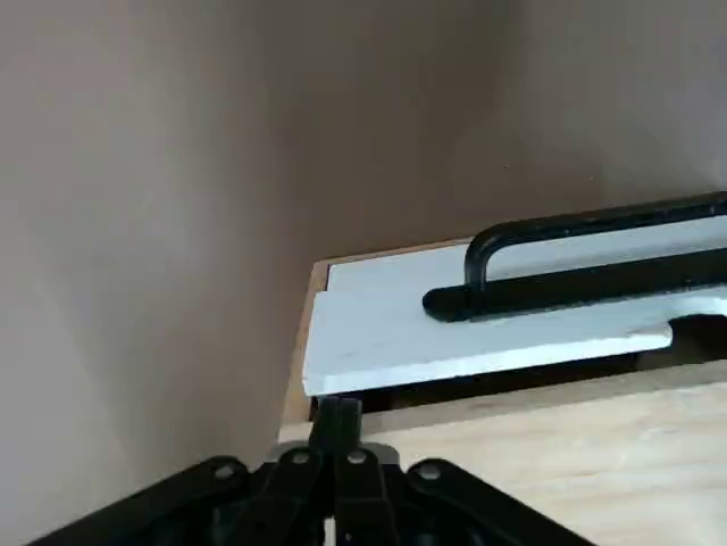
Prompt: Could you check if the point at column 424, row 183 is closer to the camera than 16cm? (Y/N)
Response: N

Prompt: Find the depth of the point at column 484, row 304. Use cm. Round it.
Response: 18cm

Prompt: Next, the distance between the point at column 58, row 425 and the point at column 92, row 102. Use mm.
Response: 288mm

